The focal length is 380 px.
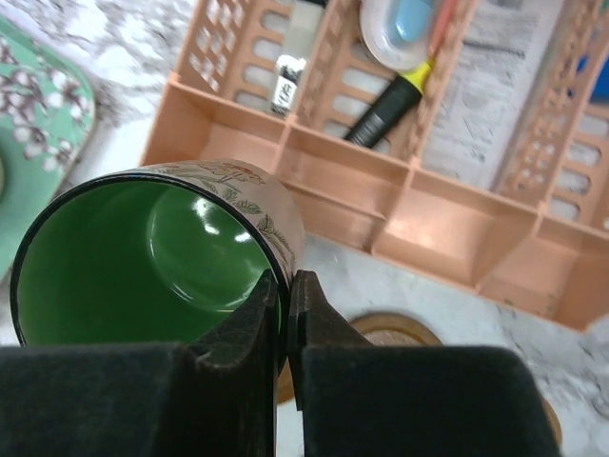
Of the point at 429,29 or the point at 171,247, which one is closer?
the point at 171,247

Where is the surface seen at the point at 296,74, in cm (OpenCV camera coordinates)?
(-0.7, -11.3, 27.1)

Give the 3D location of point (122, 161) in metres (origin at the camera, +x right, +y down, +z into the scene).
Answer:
(-0.163, -0.061, 0.329)

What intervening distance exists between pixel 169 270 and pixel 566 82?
28.0cm

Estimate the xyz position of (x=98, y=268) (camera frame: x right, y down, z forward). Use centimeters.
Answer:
(-9.0, 1.7, 16.1)

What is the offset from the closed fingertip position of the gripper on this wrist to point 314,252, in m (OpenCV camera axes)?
(0.014, 0.001, 0.168)

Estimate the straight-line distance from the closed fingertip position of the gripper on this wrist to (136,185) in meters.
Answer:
0.077

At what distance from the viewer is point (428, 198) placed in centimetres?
28.5

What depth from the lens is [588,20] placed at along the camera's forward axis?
252 millimetres

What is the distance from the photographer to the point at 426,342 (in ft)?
0.990

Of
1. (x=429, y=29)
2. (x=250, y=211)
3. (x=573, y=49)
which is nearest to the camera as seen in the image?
(x=250, y=211)

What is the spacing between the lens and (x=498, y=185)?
0.948 ft

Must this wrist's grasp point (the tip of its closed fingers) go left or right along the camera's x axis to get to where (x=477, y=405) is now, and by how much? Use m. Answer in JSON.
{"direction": "right", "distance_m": 0.021}

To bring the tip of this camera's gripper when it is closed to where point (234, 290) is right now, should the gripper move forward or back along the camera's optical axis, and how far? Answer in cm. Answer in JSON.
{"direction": "forward", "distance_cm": 4.0}

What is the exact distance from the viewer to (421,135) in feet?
0.766

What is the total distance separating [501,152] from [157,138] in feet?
0.827

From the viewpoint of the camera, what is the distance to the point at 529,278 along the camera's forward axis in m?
0.301

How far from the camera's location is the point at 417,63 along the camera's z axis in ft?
0.963

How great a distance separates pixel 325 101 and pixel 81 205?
0.726 feet

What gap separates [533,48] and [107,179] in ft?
1.015

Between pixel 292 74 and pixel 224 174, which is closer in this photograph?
pixel 224 174

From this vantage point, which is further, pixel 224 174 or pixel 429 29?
pixel 429 29

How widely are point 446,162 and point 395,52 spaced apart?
0.309 feet

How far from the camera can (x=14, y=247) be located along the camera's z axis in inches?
13.14

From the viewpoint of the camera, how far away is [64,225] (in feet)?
0.455

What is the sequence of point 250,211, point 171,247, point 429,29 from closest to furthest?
1. point 250,211
2. point 171,247
3. point 429,29

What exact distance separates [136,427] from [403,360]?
23 mm
